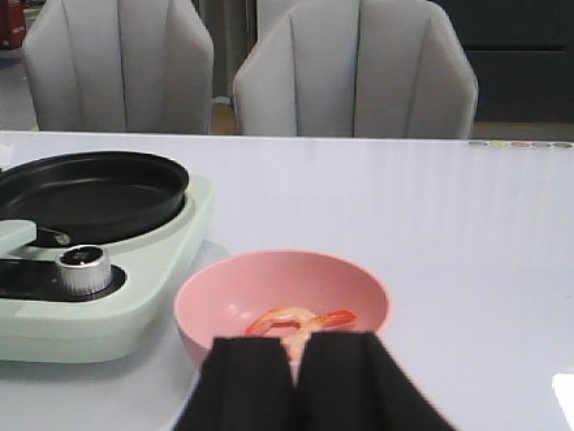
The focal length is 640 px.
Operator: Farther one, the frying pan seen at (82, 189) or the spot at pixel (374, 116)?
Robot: the spot at pixel (374, 116)
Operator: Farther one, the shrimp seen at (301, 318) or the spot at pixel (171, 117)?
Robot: the spot at pixel (171, 117)
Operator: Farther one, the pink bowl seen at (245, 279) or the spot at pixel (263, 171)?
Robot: the spot at pixel (263, 171)
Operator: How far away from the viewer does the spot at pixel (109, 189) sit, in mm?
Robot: approx. 572mm
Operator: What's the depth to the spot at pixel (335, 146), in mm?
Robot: approx. 877mm
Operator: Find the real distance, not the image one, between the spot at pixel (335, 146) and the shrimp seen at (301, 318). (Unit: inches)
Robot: approx. 18.5in
